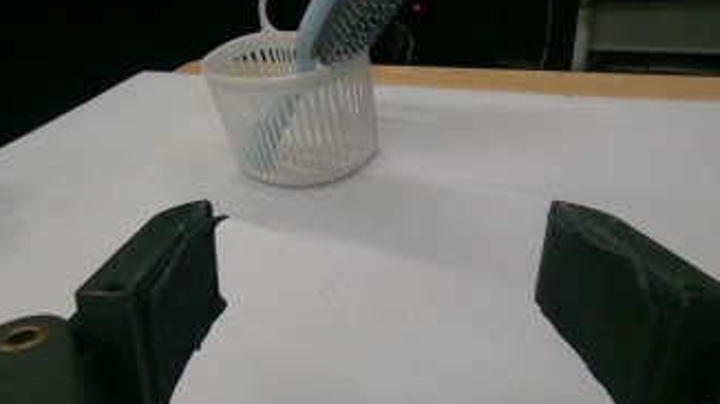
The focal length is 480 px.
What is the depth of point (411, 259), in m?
0.29
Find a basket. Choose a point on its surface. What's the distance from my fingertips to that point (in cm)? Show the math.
Where the fingertips would meet: at (376, 255), depth ≈ 11.2 cm
Basket: at (299, 118), depth ≈ 33.4 cm
Ahead = object depth - fingertip depth = 33.4 - 11.2 = 22.2 cm
Right of the fingertips ≈ -3.6 cm
Down from the fingertips ≈ -7.9 cm
Straight-line distance = √(ahead² + right² + down²) = √(22.2² + (-3.6)² + (-7.9)²) = 23.8 cm
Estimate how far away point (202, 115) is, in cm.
53.9
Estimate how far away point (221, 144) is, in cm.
47.1
